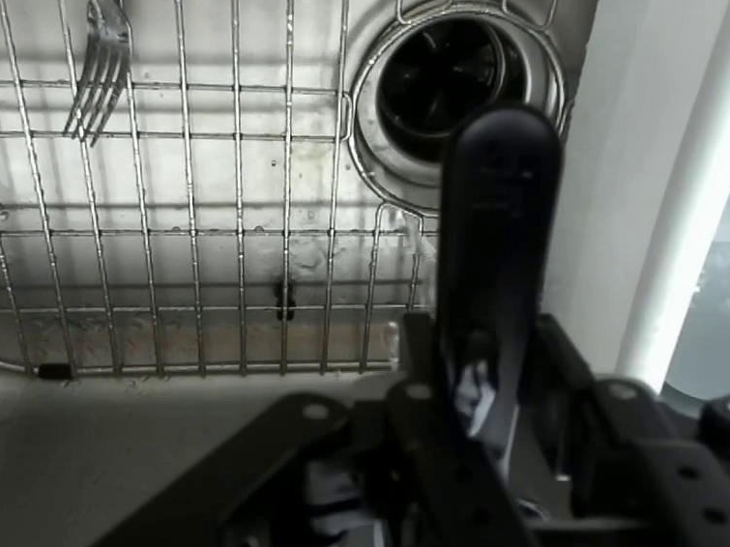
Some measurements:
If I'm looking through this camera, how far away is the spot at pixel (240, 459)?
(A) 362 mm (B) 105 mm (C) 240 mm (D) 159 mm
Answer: B
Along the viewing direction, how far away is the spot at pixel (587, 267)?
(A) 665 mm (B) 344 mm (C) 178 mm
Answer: B
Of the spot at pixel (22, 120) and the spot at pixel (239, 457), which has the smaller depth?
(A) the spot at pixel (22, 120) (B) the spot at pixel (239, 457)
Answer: B
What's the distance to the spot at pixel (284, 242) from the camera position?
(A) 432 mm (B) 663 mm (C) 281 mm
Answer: A
